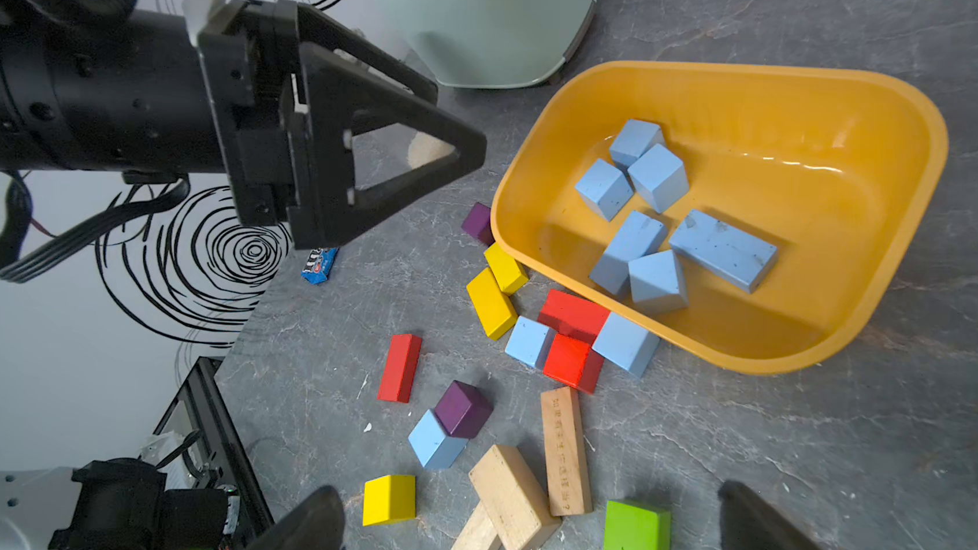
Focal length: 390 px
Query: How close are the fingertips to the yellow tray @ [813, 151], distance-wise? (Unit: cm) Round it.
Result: 27 cm
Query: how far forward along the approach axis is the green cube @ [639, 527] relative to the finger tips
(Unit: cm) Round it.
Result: 7 cm
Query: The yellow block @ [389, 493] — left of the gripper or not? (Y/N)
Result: Y
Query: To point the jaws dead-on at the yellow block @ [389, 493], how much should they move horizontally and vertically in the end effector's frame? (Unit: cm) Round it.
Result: 11 cm to the left and 19 cm down
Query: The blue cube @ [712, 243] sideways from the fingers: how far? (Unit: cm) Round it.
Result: 12 cm to the right
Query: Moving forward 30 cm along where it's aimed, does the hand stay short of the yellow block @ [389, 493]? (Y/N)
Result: N
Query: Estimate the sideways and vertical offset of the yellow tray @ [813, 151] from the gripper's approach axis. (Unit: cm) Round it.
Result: 18 cm to the right and 5 cm up
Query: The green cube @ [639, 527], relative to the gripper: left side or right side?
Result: Right
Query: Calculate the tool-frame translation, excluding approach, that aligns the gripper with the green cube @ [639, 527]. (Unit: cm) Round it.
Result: 6 cm to the right and 12 cm down
